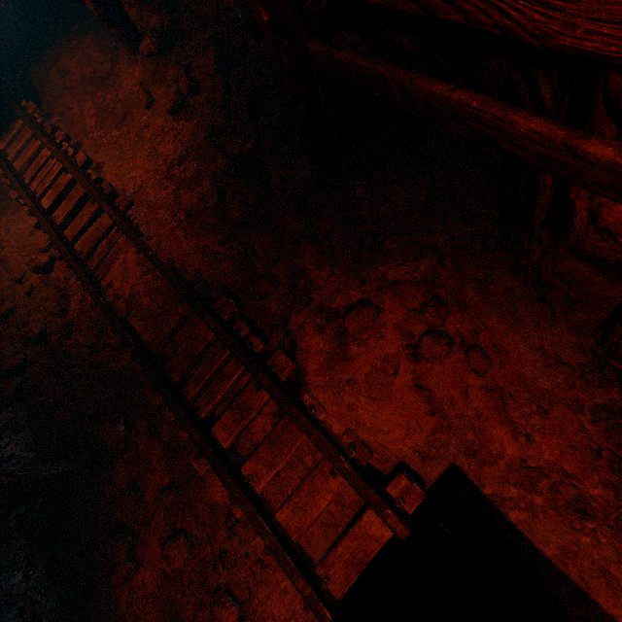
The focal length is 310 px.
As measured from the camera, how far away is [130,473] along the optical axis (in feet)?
9.83

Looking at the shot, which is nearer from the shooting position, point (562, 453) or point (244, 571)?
point (562, 453)

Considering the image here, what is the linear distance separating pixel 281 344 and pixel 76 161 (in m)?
3.87

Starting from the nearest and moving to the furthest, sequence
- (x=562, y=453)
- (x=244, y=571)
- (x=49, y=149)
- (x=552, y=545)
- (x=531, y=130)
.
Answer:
1. (x=531, y=130)
2. (x=552, y=545)
3. (x=562, y=453)
4. (x=244, y=571)
5. (x=49, y=149)

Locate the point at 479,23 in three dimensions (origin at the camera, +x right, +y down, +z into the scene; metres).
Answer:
(0.64, -1.09, 1.18)

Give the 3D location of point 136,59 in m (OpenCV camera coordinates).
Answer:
(-2.41, -3.47, 4.30)

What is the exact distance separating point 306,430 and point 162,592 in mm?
1821

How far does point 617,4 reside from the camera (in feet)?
2.91

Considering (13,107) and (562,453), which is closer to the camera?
(562,453)

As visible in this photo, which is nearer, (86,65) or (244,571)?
(244,571)

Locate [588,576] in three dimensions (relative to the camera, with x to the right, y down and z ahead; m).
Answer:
(1.48, 1.42, 1.66)

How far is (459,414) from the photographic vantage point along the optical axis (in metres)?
2.14

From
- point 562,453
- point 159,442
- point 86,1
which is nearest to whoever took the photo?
point 562,453

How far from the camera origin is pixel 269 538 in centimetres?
211

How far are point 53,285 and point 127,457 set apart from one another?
230cm

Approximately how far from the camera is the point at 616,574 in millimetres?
1639

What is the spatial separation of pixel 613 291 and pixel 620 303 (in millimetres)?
114

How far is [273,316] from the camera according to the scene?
280 centimetres

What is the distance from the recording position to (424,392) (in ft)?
7.16

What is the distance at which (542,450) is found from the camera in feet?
6.33

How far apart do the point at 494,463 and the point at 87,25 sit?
27.1ft

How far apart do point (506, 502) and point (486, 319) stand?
44.9 inches

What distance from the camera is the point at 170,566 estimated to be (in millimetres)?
2428
